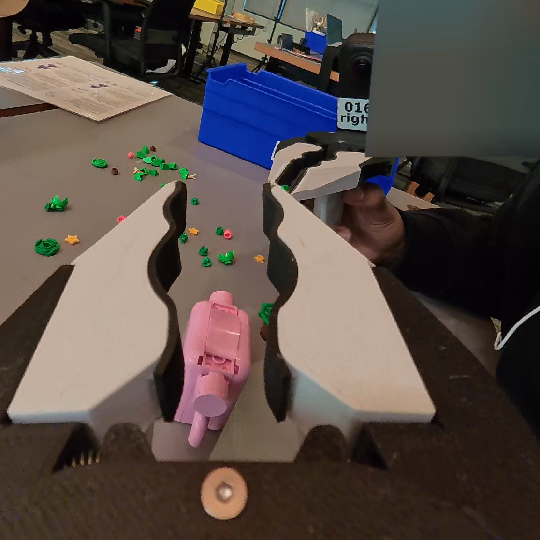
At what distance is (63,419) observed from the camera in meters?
0.062

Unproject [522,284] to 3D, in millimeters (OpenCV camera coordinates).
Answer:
(209, 8, 356)

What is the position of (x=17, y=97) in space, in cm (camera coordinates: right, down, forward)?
(-33.6, -22.9, 46.0)

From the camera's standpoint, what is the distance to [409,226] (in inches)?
15.02

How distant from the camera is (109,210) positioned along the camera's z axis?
33.8cm

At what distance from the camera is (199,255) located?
0.336 metres

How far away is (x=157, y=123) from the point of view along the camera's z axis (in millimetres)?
564

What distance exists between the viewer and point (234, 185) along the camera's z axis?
1.572 ft

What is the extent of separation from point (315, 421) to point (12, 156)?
40.6cm

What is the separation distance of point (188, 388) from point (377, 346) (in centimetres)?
13.7

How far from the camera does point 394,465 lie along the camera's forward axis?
6.3cm

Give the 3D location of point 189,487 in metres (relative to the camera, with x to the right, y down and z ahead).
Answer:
(-0.011, 0.028, 0.053)

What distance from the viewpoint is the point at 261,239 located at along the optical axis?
398 millimetres

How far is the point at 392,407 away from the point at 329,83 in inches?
70.24

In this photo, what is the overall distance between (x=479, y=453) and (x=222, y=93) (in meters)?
0.529

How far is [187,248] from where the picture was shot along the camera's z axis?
33.7 centimetres
